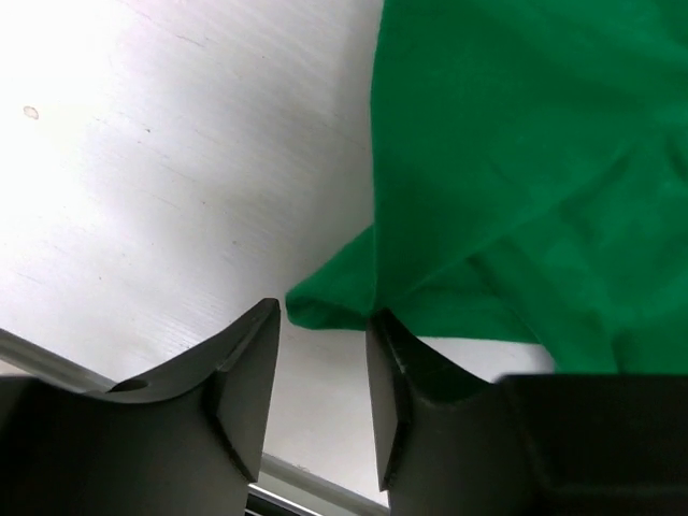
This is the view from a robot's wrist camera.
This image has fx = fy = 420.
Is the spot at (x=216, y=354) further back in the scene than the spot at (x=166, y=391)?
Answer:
yes
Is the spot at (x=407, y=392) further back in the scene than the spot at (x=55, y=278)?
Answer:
no
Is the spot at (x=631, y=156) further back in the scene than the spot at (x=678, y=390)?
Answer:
yes
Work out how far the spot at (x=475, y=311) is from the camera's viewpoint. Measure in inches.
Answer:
5.8in
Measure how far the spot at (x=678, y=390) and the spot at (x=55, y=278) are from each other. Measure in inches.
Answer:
8.3in
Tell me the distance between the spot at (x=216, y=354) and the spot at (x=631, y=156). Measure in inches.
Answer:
4.7in
